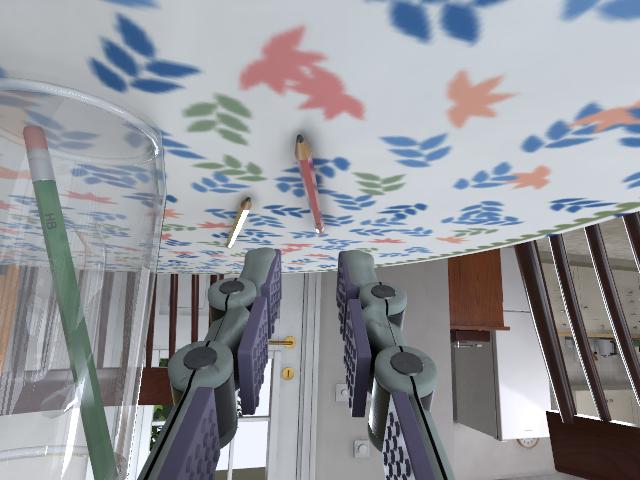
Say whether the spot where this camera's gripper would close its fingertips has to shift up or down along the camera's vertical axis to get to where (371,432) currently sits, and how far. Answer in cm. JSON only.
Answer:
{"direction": "down", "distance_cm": 2.8}

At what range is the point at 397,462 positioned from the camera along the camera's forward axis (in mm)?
79

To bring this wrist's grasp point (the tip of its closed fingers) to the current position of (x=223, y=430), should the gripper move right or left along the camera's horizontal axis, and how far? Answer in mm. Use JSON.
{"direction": "left", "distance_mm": 19}

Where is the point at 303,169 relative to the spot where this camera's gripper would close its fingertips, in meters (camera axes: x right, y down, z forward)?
(-0.004, -0.056, 0.051)

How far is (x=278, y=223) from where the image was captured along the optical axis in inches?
12.84

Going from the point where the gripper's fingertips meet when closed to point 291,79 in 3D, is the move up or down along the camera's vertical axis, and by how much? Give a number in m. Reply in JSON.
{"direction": "up", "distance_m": 0.075}

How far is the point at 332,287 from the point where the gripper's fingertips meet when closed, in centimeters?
195.9

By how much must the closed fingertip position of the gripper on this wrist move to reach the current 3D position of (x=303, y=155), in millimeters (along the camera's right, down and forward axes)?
(-3, -59, 36)

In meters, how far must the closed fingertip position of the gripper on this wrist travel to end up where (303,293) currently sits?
1.927

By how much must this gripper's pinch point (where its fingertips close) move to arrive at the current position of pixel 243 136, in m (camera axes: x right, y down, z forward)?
(-0.030, -0.067, 0.034)

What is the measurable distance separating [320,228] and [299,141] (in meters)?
0.149

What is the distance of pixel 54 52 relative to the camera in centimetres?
12.1

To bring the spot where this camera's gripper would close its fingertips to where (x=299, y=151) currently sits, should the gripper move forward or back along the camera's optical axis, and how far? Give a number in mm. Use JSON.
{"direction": "forward", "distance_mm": 33}

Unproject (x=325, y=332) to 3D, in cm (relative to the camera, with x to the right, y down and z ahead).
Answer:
(2.9, 48.3, 202.5)

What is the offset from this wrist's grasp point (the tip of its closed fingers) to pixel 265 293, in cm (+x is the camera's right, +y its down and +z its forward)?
(-1.4, -0.4, -1.2)

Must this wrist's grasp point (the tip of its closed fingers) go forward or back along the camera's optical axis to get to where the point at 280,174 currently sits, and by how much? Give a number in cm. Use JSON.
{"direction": "forward", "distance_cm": 7.8}

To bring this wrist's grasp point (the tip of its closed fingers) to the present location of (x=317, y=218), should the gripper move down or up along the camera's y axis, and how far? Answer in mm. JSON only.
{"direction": "up", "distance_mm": 37}

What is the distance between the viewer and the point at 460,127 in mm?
158
